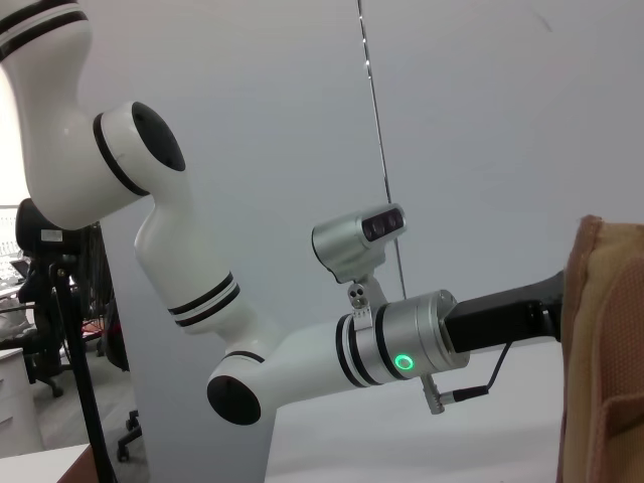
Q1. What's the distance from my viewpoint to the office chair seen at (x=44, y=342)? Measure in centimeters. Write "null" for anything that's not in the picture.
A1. Approx. 403.1 centimeters

